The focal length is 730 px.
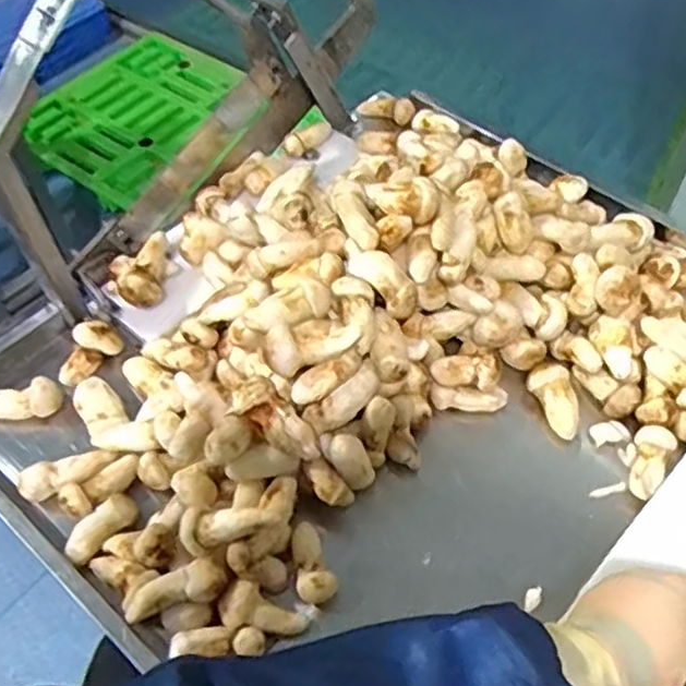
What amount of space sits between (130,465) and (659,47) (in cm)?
186.7

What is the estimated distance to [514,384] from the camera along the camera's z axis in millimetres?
620

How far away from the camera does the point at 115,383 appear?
2.159 ft

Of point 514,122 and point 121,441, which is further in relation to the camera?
point 514,122

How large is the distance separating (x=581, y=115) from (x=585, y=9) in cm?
48.6

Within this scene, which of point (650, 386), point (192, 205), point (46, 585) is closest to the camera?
point (650, 386)

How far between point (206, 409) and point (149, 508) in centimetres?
9.6

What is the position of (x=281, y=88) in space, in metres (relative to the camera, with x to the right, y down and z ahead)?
(-0.059, -0.247, 0.731)

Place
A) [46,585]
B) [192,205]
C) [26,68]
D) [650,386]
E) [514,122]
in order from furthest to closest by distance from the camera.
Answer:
[514,122], [46,585], [192,205], [650,386], [26,68]

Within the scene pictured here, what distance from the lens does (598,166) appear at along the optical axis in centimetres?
176.9

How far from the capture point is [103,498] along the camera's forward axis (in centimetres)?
55.2

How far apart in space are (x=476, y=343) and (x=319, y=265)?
0.144 metres

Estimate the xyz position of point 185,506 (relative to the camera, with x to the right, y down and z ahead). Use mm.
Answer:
(-112, 118, 518)

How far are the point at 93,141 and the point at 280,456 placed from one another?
147.8cm

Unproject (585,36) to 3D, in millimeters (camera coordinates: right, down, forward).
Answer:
(655, -824, 2012)

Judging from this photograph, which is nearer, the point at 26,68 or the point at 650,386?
the point at 26,68

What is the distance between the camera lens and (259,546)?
496mm

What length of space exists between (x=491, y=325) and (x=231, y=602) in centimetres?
29.3

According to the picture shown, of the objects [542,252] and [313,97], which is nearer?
[542,252]

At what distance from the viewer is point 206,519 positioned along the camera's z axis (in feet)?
1.631

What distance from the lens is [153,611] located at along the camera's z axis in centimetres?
48.1

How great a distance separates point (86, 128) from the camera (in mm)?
1749

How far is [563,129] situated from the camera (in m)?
1.781
